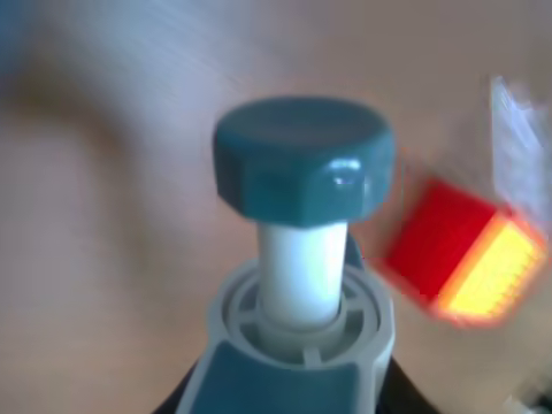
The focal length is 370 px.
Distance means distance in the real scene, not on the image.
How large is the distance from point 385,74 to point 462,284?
0.15 metres

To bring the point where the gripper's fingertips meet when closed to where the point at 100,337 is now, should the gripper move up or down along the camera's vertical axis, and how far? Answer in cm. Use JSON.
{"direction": "down", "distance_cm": 3.2}

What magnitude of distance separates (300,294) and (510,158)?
0.35 metres

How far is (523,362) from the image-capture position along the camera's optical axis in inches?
25.05

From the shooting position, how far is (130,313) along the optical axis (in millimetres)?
196

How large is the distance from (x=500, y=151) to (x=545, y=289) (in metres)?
0.34

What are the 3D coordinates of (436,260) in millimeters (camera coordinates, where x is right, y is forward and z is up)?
(109, 250, -36)

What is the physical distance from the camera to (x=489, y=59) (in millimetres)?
256

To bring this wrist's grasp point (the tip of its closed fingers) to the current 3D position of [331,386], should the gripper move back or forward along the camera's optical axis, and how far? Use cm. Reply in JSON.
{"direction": "back", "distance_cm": 3.6}

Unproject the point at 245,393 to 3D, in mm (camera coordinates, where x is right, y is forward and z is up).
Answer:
(-5, 62, -31)

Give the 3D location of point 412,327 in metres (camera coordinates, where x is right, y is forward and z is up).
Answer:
(0.140, 0.378, -0.123)

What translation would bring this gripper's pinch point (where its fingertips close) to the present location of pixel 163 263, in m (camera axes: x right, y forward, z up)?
(-0.060, 0.097, 0.007)

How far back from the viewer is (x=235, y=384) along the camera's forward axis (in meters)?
0.06

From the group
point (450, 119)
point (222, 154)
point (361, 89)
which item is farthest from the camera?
point (450, 119)

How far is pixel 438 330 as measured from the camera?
41.5 cm

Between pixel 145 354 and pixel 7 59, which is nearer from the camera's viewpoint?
pixel 7 59

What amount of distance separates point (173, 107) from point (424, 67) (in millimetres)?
157

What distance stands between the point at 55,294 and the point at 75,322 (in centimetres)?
2.0

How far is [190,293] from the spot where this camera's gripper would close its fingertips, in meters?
0.13

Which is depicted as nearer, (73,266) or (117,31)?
(117,31)

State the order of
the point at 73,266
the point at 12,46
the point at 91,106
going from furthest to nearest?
the point at 73,266 > the point at 91,106 > the point at 12,46

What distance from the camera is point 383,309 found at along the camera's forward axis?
0.245 ft

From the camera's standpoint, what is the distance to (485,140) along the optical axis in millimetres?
302

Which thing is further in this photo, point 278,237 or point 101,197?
point 101,197

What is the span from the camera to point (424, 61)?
22.3cm

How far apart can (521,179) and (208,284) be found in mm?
333

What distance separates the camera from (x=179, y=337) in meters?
0.22
